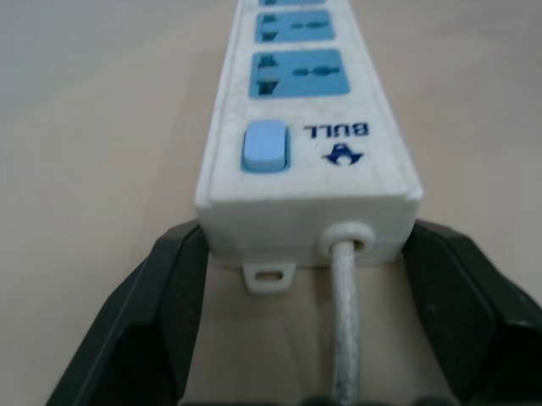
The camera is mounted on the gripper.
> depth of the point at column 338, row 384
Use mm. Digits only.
69
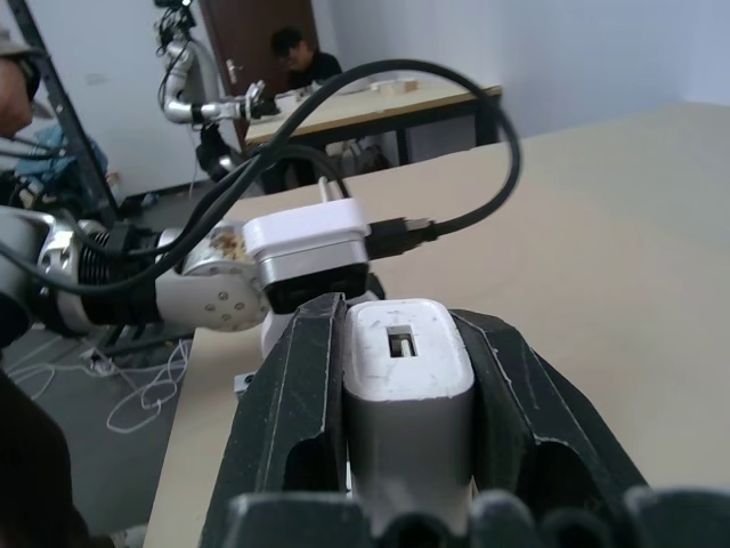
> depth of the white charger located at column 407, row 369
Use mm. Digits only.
75
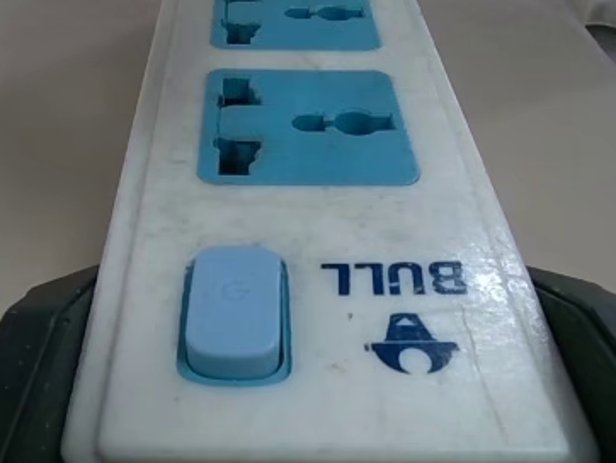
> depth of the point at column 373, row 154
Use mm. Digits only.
104
